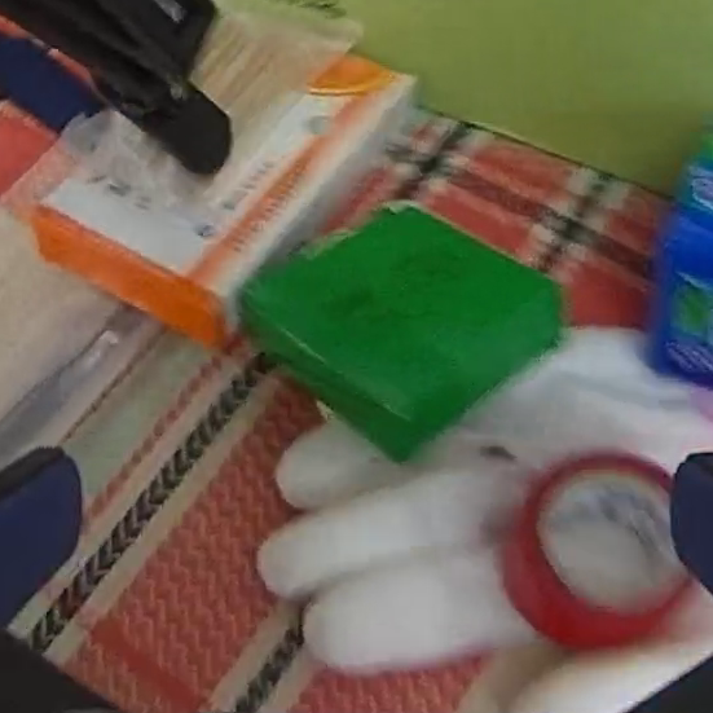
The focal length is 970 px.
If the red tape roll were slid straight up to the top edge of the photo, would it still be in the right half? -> Yes.
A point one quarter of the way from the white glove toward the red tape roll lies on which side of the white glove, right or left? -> Right.
